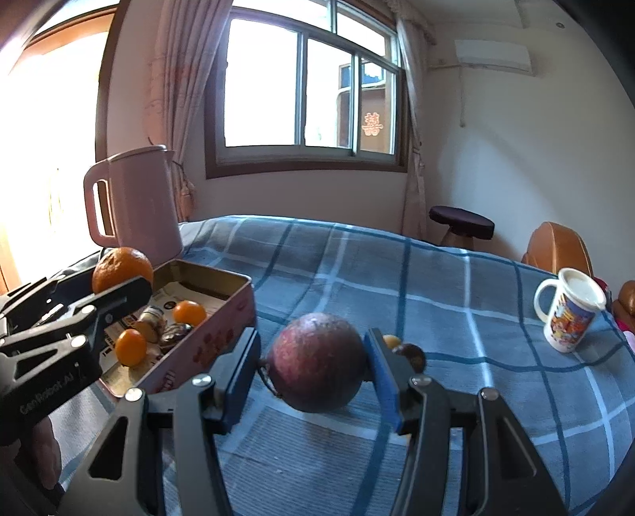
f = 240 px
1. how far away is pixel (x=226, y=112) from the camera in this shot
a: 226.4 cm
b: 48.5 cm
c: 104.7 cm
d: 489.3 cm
c: 104.7 cm
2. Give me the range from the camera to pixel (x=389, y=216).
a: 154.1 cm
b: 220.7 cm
b: 220.7 cm
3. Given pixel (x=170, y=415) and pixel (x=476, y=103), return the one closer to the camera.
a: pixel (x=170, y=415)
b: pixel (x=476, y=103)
a: pixel (x=170, y=415)
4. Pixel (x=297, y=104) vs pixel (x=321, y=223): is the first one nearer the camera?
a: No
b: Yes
a: No
